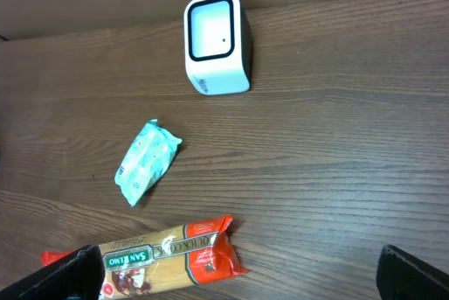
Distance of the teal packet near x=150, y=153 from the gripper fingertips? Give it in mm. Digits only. 375
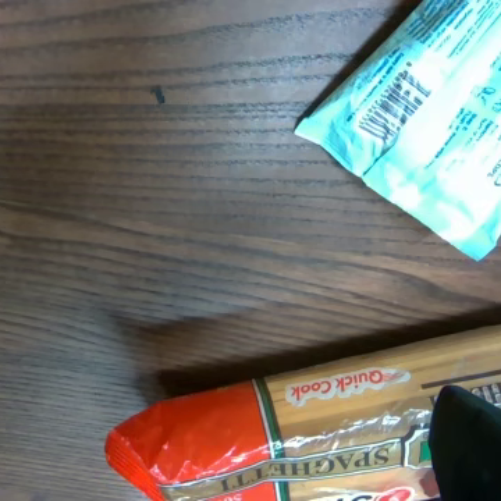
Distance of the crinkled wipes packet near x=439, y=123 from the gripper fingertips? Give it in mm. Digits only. 136
